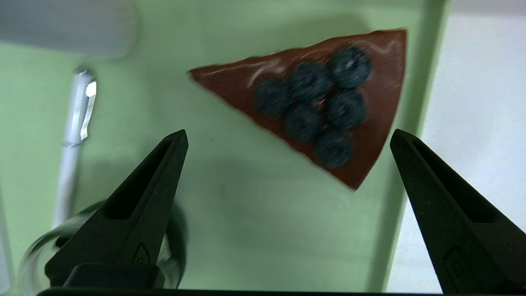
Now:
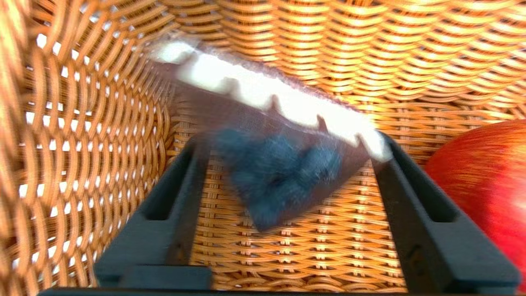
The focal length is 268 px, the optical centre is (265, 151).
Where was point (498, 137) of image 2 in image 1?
out of view
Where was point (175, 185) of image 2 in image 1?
on the gripper
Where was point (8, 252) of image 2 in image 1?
out of view
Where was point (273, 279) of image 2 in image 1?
out of view
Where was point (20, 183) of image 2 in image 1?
out of view
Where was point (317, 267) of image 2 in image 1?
out of view
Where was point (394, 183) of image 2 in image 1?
on the gripper
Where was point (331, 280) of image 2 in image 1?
out of view
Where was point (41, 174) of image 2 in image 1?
out of view
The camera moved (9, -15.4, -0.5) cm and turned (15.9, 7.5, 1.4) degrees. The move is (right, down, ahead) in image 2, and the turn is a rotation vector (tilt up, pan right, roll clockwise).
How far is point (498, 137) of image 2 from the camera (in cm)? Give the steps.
In image 1: out of view, so can't triangulate
Depth ≈ 11.3 cm
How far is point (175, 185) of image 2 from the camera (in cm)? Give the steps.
In image 1: it moves with the camera, so can't triangulate
Depth ≈ 9.9 cm
